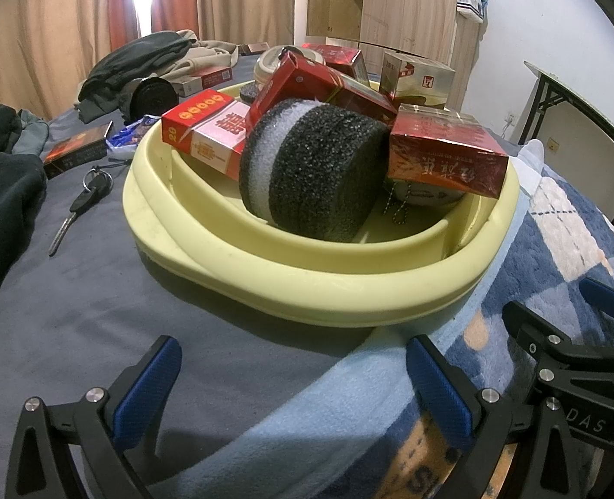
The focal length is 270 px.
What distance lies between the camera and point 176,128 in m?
0.138

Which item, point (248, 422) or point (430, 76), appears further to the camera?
point (430, 76)

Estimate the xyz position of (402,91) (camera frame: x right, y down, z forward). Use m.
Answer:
(0.068, -0.111, 0.156)

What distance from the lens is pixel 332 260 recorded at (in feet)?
0.332

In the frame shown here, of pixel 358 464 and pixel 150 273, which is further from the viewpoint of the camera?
pixel 150 273

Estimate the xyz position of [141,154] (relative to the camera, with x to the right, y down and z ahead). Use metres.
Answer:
(-0.092, -0.055, 0.123)

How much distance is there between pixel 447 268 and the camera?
9.3cm

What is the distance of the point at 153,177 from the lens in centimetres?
11.0

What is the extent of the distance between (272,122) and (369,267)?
0.070 m

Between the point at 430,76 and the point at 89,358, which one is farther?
the point at 430,76

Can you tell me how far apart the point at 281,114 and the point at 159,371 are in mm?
110

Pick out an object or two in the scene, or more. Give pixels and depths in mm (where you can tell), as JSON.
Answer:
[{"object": "dark round sponge", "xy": [316, 173], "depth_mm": 95}, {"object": "gold-topped box", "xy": [420, 82], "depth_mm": 150}, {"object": "dark flat box", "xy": [74, 151]}, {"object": "black roll", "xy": [152, 95], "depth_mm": 235}, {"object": "pale yellow basin", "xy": [295, 277], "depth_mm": 85}]

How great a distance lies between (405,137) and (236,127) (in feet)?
0.332

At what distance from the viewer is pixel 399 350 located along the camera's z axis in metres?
0.103

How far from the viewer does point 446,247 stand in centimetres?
11.9

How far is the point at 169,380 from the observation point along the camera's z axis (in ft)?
0.271

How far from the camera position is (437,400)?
7.4 cm

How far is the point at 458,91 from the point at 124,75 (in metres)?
1.935
